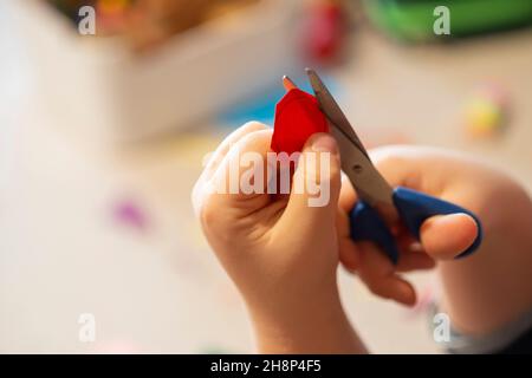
Input: Which of point <447, 310> and the red paper shape is the camera farther from?
A. point <447, 310>
B. the red paper shape
Output: A
Input: Which of point <38, 304> and the scissors is the camera farther from?
A. the scissors
B. point <38, 304>
Output: B
Input: What distance separates the red paper shape near <296, 121> from the blue scissor handle near <410, 217>?
A. 0.100m
B. 0.172m
C. 0.295m
Output: A
Input: Estimate the camera's range to the metal scissor blade near <354, 154>.
A. 0.277m
B. 0.588m
Output: B
Input: Quick one: depth of the blue scissor handle near <410, 217>?
A. 0.621m
B. 1.168m
Output: A
Input: So how far away from us is point <365, 254> in this picture?
A. 0.408m
B. 0.642m
Output: B
Input: Could you estimate how far point <364, 189> is from the camera?
A. 1.007m
B. 0.612m
C. 0.372m
D. 1.657m
Output: B
